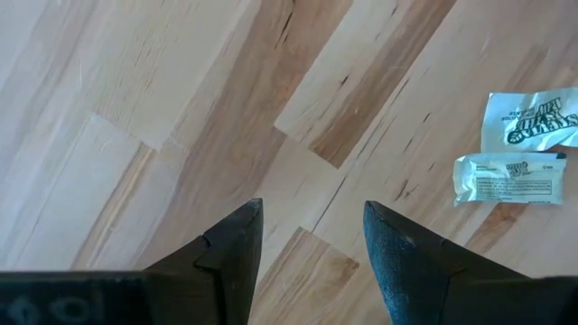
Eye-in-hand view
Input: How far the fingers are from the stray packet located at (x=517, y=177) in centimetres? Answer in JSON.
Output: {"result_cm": 12.6}
